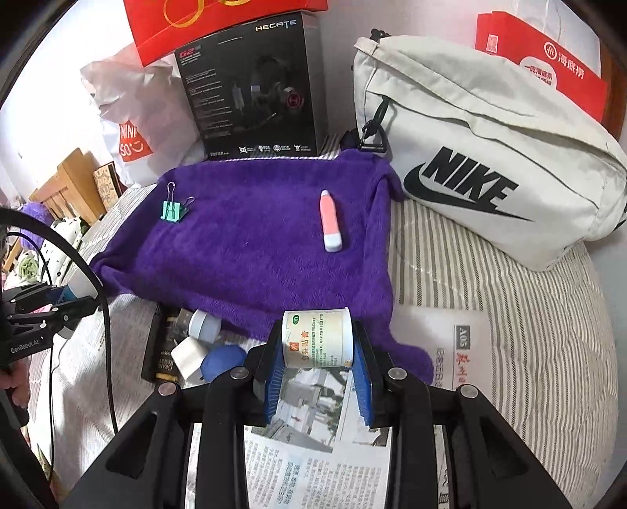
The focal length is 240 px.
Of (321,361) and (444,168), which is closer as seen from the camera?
(321,361)

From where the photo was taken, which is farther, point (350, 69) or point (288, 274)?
point (350, 69)

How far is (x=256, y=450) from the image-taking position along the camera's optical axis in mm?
132

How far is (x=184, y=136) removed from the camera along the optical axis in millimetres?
334

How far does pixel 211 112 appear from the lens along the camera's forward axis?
0.306 meters

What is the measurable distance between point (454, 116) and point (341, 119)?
0.819 feet

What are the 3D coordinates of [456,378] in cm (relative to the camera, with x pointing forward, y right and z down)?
(14.6, 10.4, 8.4)

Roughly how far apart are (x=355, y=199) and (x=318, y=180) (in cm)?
5.3

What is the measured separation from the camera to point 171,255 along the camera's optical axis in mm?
249

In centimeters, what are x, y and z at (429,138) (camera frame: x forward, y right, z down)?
(19.0, 10.6, -12.2)

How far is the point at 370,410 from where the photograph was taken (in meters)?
0.065

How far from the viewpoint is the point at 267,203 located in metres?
0.282

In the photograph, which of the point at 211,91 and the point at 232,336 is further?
the point at 211,91

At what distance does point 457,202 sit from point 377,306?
0.151 metres

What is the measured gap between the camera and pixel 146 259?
9.88 inches

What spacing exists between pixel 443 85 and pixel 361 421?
1.013ft

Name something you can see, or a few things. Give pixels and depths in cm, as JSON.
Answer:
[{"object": "clip", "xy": [173, 210], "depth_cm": 27.9}, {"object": "Nike bag", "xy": [470, 157], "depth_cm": 17.1}, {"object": "white-capped bottle", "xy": [204, 325], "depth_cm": 16.3}, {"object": "pink tube", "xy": [331, 221], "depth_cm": 23.7}, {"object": "blue lid", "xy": [223, 362], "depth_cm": 14.3}, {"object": "black headset box", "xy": [255, 86], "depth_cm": 26.5}]

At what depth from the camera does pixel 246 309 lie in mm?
162
